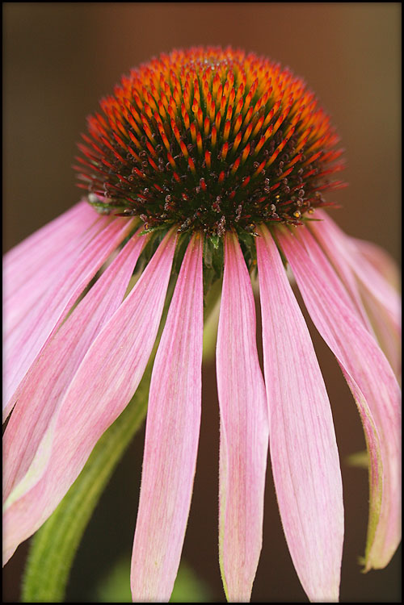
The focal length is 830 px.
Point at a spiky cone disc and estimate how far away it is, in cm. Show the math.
Pixel: (208, 144)
Edge pixels: (80, 147), (337, 142)
Apparent size = √((337 − 80)² + (147 − 142)²) = 257 px
Actual size ≈ 3.2 cm
Depth = focal length × actual size / apparent size = 830 × 3.2 / 257 = 10.3 cm
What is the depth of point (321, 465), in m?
0.088
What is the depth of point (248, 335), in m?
0.093
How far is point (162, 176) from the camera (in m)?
0.100
